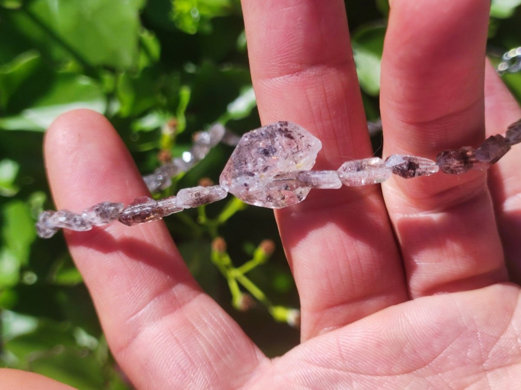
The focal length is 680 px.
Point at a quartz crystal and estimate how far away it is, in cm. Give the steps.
Location: (270, 164)
Edge pixels: (232, 193), (310, 134)
Apparent size = √((310 - 232)² + (193 - 134)²) = 98 px
True size ≈ 2.0 cm
Distance = focal length · true size / apparent size = 680 · 2.0 / 98 = 13.9 cm
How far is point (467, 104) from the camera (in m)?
0.13
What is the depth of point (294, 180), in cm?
13.7
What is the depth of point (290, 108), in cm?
14.3
